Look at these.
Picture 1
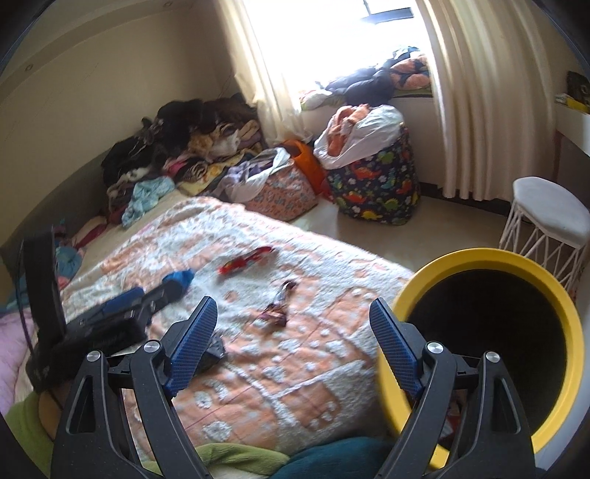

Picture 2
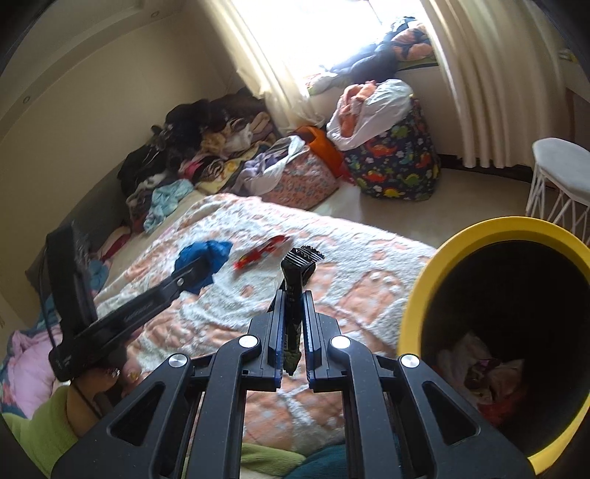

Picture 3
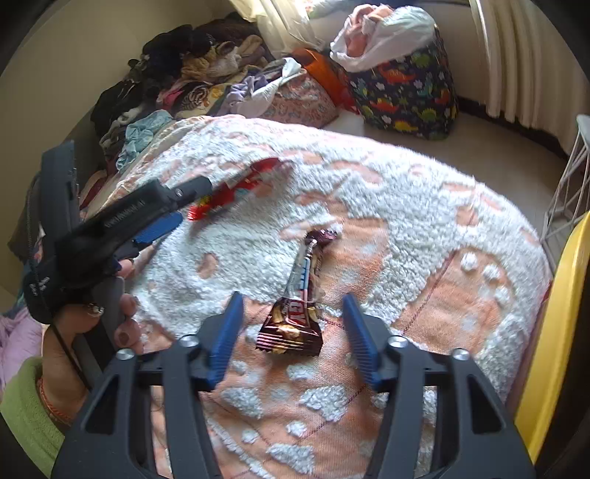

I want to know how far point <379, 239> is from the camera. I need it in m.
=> Around 0.132 m
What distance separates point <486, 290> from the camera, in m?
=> Around 0.090 m
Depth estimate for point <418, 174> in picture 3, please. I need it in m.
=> Around 0.145 m
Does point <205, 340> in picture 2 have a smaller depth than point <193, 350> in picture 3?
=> No
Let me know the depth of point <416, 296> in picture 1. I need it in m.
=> Around 0.220 m
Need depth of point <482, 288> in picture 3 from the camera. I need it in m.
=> Around 0.091 m
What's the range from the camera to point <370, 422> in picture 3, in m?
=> Around 0.079 m
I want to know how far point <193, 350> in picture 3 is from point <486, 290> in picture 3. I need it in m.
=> Around 0.146 m
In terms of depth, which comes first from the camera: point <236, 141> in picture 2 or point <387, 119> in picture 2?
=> Point <387, 119> in picture 2
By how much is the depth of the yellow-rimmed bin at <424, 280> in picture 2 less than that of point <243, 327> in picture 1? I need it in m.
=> 0.092 m
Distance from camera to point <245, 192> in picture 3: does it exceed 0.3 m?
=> No
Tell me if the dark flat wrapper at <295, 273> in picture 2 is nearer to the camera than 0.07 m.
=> No
